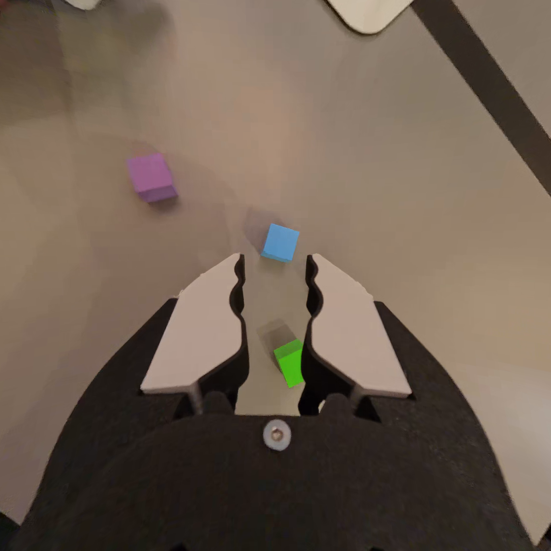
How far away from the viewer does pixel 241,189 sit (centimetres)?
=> 20.9 cm
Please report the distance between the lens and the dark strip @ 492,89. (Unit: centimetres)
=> 25.2 cm
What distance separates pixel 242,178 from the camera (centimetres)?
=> 20.9 cm
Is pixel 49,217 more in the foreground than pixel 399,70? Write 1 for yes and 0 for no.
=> 1
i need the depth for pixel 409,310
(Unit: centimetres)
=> 23.6 cm
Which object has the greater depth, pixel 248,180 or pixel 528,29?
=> pixel 528,29
